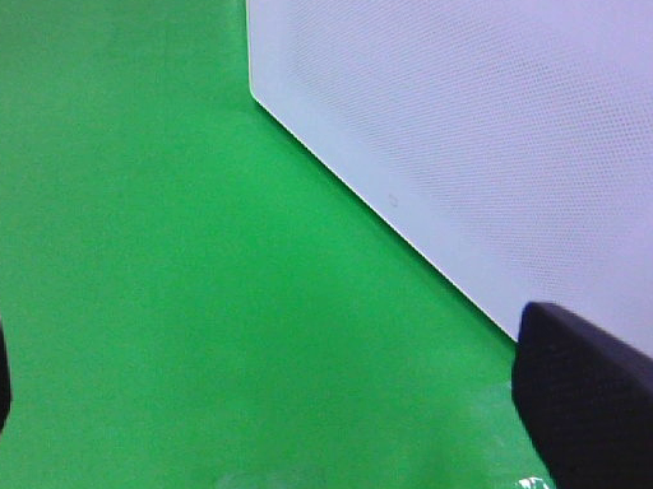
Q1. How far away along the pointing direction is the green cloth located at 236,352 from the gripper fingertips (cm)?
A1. Something like 22.5 centimeters.

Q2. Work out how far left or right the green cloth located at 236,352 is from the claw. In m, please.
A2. It's 0.014 meters left.

